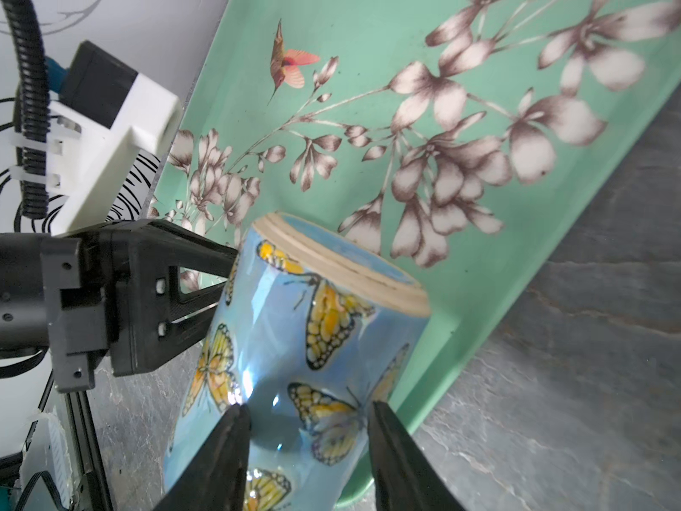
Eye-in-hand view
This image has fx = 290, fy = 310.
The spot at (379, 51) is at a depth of 18.1 cm.
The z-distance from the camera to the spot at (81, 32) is 26.6 cm.
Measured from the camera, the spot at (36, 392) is 42.7 cm away.
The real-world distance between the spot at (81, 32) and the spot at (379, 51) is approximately 31.9 cm.
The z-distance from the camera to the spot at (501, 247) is 13.9 cm.
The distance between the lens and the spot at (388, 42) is 17.8 cm.
